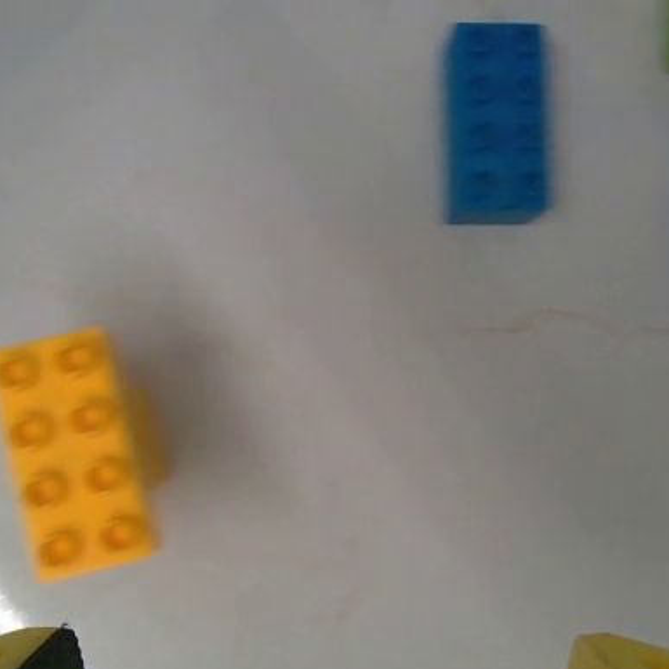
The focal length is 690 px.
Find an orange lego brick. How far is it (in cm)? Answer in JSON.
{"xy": [84, 443], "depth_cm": 17.7}
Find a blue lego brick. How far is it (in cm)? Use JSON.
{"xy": [497, 113], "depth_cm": 22.7}
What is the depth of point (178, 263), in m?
0.240
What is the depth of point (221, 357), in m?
0.241
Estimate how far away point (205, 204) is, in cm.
24.0
